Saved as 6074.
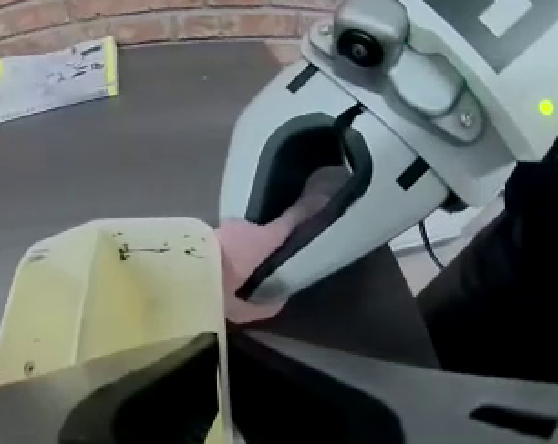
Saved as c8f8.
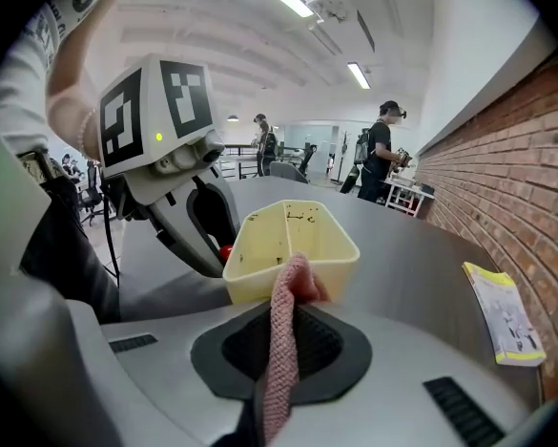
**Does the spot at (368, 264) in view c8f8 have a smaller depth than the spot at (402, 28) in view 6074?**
No

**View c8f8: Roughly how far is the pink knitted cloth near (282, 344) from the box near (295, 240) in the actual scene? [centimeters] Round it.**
15

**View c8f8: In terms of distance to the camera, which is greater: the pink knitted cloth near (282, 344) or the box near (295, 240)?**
box

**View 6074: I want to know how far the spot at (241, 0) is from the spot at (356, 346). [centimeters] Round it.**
56

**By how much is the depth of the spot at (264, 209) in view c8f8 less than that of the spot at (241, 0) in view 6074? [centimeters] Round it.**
23

